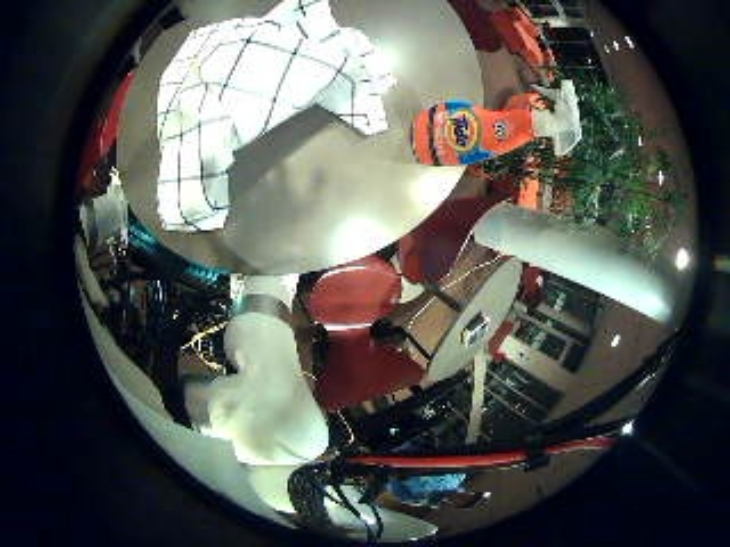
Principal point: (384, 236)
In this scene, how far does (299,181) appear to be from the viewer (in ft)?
0.787

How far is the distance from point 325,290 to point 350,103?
72.5 cm

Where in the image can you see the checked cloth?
(245, 96)

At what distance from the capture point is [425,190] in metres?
0.374

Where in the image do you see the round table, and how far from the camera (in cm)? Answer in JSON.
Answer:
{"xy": [329, 194], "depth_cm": 27.0}

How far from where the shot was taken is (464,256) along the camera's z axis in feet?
8.681

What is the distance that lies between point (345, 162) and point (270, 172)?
0.397ft

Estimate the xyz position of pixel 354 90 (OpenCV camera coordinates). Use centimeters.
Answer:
(-5.1, -20.2, 20.0)

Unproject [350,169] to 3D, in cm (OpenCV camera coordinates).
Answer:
(-6.7, -10.2, 27.7)

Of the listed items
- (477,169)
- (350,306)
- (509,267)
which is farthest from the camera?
(477,169)

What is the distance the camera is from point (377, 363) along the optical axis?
2.012ft

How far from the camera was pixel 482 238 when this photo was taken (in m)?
2.058

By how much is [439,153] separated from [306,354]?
1.903 metres

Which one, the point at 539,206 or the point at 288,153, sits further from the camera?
the point at 539,206

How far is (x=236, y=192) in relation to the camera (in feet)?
0.628

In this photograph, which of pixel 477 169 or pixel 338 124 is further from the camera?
pixel 477 169

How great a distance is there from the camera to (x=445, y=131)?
0.247 m

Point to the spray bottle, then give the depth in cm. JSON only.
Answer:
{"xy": [484, 126], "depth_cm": 19.3}

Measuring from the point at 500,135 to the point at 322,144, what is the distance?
0.856ft

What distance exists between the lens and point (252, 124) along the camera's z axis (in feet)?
0.405
